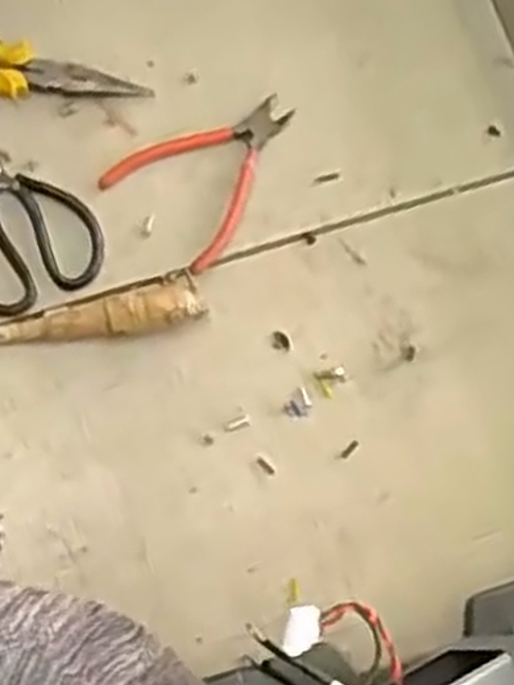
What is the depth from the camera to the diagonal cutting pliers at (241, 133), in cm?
76.6
